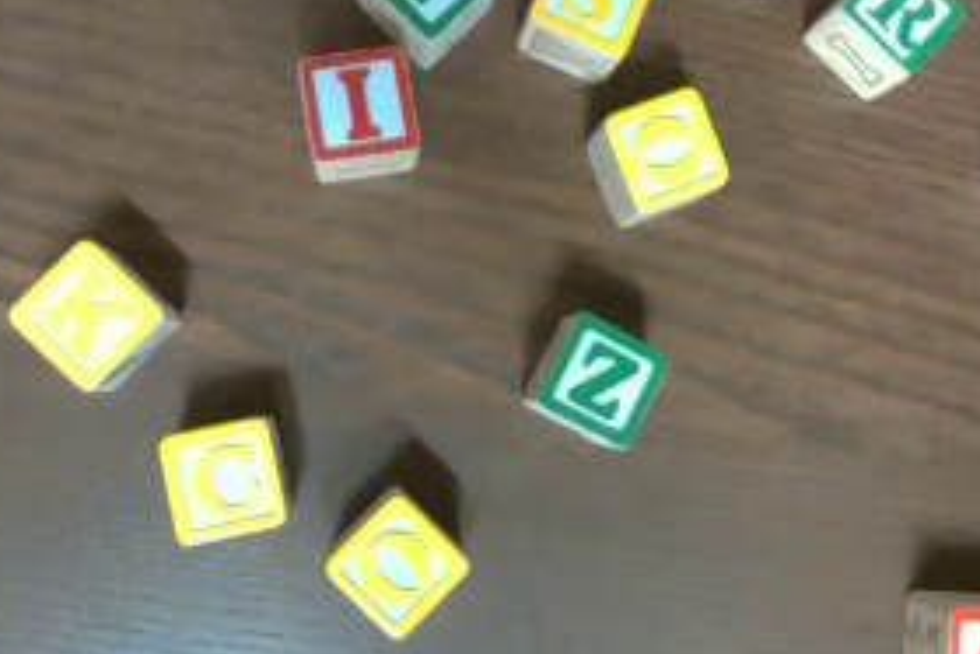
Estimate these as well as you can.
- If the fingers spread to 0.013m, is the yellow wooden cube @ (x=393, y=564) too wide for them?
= yes
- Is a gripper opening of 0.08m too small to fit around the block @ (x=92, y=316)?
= no
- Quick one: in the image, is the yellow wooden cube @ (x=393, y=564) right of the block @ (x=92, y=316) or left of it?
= right
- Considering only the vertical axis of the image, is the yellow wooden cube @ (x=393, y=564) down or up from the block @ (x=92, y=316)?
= down
